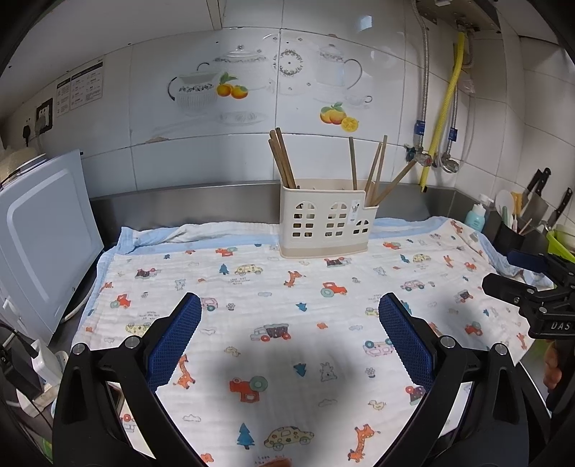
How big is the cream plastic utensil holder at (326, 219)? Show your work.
Real span ≈ 15.7 cm
Opposite edges: (327, 257), (329, 179)
Apparent span = √((329 − 327)² + (257 − 179)²) = 78 px
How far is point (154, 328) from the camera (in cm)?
7.3
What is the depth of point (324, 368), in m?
0.237
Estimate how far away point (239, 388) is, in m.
0.205
